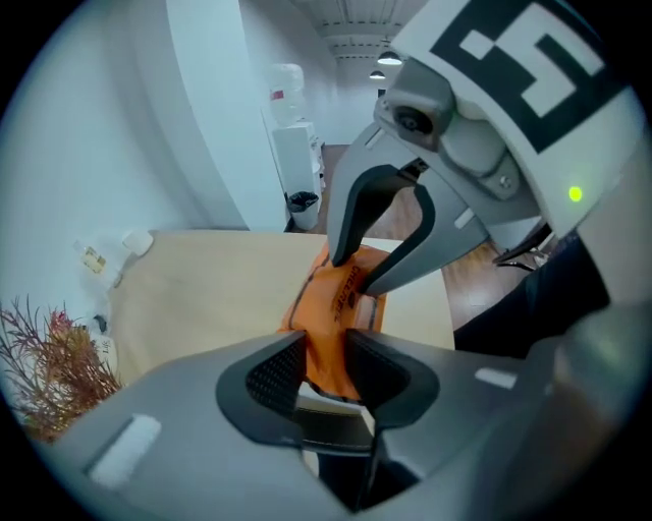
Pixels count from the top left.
<question>which one closer to camera, the point at 410,226 or the orange pack at pixel 337,305?</question>
<answer>Of the point at 410,226 and the orange pack at pixel 337,305, the one in front from the camera's view is the orange pack at pixel 337,305.</answer>
<question>The point at 445,187 and the point at 372,291: which of them is farther from the lens?</question>
<answer>Of the point at 445,187 and the point at 372,291, the camera is farther from the point at 372,291.</answer>
<question>I need to know which of the point at 202,145 and the point at 310,195 is farther from the camera.</question>
<answer>Given the point at 202,145 and the point at 310,195, the farther one from the lens is the point at 310,195.</answer>
<question>How far into the scene is the point at 371,276, counting from the camera?</question>
<answer>The range from the camera to the point at 371,276 is 0.129 m.</answer>
<question>From the camera, how far is the point at 343,289?</question>
<answer>The depth at the point at 343,289 is 0.119 m.</answer>
<question>What's the as-the-crow-flies distance from the orange pack at pixel 337,305 to the point at 371,276?</question>
<answer>The segment joining the orange pack at pixel 337,305 and the point at 371,276 has a length of 0.041 m.</answer>
<question>Calculate the distance from the point at 445,187 to the point at 372,291.</question>
<answer>The point at 445,187 and the point at 372,291 sit about 0.098 m from each other.</answer>
